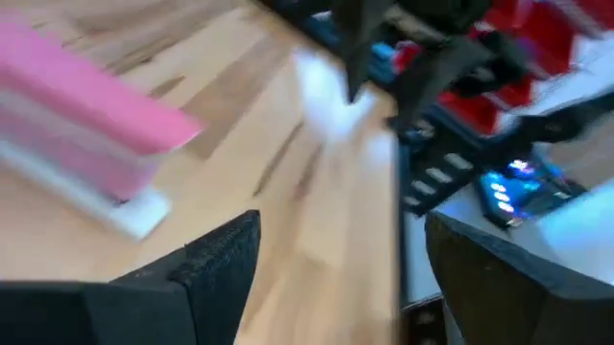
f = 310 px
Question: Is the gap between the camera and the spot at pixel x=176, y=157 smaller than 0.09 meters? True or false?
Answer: false

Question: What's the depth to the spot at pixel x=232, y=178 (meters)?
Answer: I'd estimate 0.244 meters.

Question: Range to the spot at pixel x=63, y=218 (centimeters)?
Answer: The camera is 16.4 centimeters from the spot at pixel x=63, y=218.

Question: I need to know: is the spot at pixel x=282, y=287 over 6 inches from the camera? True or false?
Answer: true

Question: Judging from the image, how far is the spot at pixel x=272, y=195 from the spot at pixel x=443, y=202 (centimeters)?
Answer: About 48.3 centimeters apart.

